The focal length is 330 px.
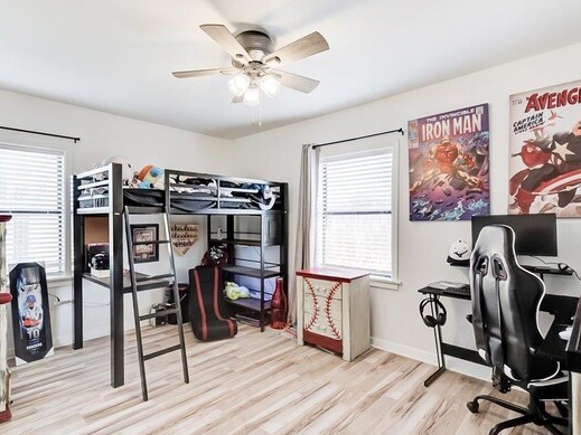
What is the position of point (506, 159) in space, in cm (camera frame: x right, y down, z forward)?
(176, -48, 284)

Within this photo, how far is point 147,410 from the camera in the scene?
2.26 metres

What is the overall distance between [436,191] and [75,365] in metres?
3.77

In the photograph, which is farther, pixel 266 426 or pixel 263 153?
pixel 263 153

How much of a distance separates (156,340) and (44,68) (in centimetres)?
285

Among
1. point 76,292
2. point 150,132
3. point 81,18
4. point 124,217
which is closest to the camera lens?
point 81,18

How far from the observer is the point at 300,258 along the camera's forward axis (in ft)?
13.2

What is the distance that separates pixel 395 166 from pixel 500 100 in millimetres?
996

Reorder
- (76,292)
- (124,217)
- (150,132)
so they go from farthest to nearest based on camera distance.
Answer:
(150,132), (76,292), (124,217)

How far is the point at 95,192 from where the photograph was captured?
2.96 meters

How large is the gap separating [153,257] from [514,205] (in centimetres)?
386

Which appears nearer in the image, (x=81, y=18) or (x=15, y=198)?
(x=81, y=18)

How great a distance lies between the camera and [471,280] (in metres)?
2.22

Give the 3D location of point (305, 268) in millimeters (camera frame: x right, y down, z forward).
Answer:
(165, 628, 3994)

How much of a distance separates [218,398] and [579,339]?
233cm

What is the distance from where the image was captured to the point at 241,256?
4.80 meters

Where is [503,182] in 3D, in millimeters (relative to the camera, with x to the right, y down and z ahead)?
(1745, -286, 2846)

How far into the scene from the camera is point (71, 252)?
3424 millimetres

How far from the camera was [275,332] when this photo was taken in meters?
3.94

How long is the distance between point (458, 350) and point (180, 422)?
93.1 inches

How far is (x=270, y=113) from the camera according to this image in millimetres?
3860

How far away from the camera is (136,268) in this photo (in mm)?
3985
